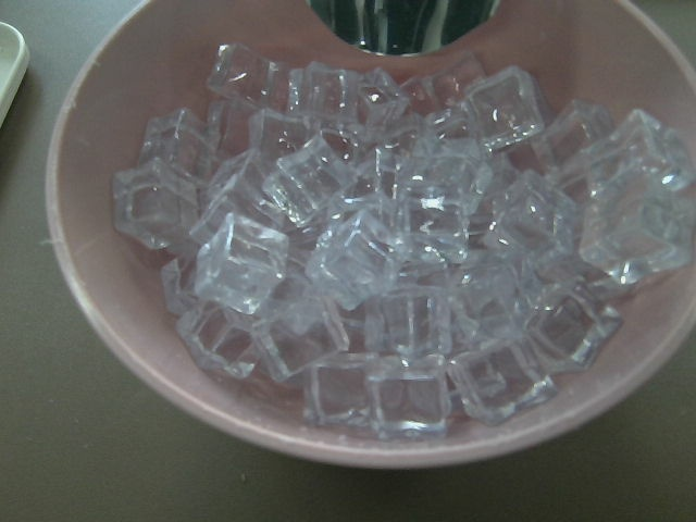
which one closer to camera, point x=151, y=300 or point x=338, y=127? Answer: Point x=151, y=300
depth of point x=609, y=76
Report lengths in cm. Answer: 18.5 cm
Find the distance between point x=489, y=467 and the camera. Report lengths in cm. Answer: 20.0 cm
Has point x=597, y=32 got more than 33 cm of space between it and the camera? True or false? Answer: False
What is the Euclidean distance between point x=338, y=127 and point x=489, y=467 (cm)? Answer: 14.9 cm
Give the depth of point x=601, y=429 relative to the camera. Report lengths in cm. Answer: 20.6 cm
